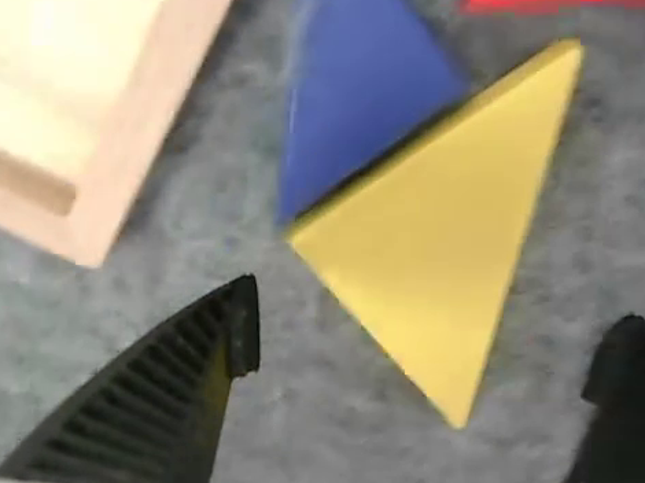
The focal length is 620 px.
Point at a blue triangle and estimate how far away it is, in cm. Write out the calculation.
Position in the image: (356, 62)
Edge pixels: (301, 51), (455, 64)
Apparent span = √((455 - 301)² + (64 - 51)²) = 155 px
Actual span ≈ 3.0 cm
Distance = focal length × actual span / apparent span = 620 × 3.0 / 155 = 12.0 cm
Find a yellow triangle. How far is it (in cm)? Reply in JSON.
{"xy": [448, 242], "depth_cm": 13.0}
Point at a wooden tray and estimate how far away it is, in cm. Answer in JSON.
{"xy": [151, 88], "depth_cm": 12.0}
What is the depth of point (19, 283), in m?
0.150
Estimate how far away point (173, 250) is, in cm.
14.5
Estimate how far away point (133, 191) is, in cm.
12.9
